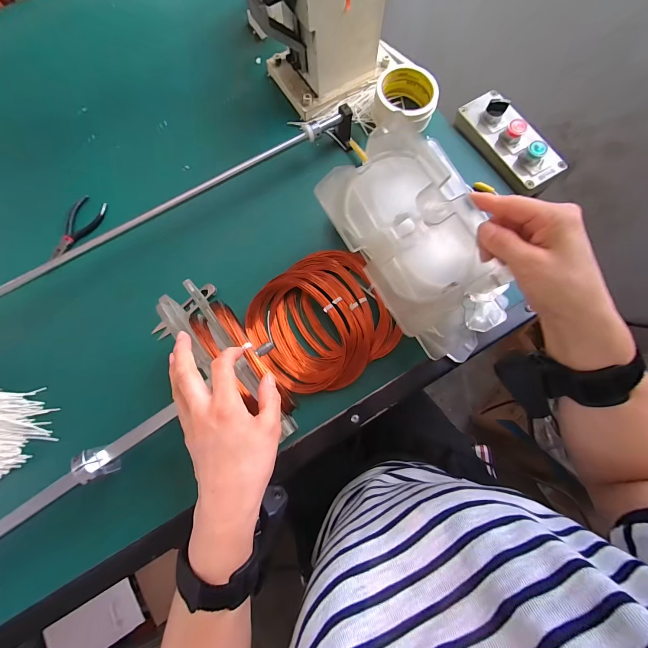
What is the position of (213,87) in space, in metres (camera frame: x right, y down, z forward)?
(-0.191, -0.408, 0.520)

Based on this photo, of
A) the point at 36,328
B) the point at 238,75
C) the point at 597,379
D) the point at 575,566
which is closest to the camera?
the point at 575,566

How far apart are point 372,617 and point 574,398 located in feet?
0.803

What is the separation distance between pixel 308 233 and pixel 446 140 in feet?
0.963

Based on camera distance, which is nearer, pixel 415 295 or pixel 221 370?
pixel 221 370

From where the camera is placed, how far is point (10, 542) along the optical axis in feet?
1.225

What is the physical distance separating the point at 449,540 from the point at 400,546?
0.040 metres

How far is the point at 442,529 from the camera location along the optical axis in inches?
9.62

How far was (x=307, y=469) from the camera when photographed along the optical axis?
0.614 meters

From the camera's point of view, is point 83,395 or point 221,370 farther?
point 83,395

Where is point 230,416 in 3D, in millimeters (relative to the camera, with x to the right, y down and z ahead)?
(-74, 73, 238)

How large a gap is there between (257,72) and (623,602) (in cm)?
75.6

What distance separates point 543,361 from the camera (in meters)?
0.285

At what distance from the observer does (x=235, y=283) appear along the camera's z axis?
1.596 feet

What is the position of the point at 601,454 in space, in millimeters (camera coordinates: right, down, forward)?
(263, 123, 286)

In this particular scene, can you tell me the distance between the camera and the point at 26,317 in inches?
15.54

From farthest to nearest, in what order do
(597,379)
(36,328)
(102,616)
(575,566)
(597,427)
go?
(102,616)
(36,328)
(597,427)
(597,379)
(575,566)

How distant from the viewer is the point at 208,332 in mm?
313

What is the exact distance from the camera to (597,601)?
6.75 inches

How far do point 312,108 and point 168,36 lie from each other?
1.589ft

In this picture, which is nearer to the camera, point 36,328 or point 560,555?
point 560,555

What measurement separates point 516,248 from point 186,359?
0.938 ft

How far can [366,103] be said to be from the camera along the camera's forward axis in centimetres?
49.9
